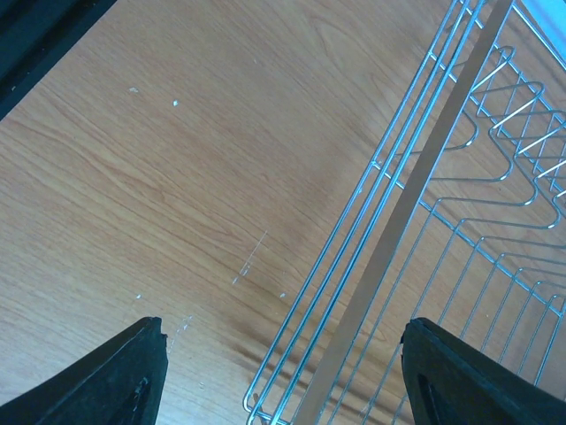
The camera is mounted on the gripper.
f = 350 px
**Looking at this photo, what's the depth of the surface at (106, 223) (m)? Round it.**
about 0.23 m

**Quick one: depth of the surface at (80, 368) (m)? Round it.**
about 0.06 m

**I want to know how far the surface at (136, 97) is from the camera. (Unit: m) Round it.**
about 0.23 m

**What's the straight distance from the surface at (136, 97) over to the surface at (223, 99) (m)? Round it.**
about 0.06 m

**Ranking the surface at (126, 274) and the surface at (282, 282) by distance from the camera, which comes out farther?**
the surface at (282, 282)

**Guess how far the surface at (261, 381) is from the lens. (Unit: m) Round it.**
about 0.26 m

